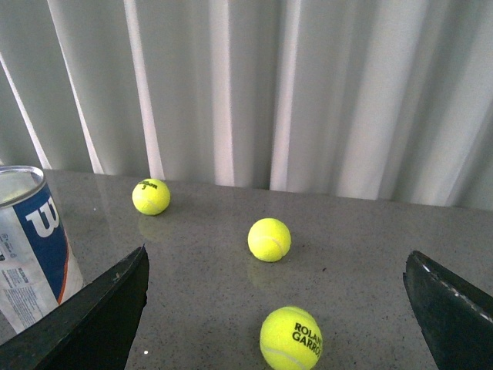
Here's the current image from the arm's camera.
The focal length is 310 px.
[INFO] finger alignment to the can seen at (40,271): Left 178 mm; down 115 mm.
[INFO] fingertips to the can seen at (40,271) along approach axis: 106 mm.
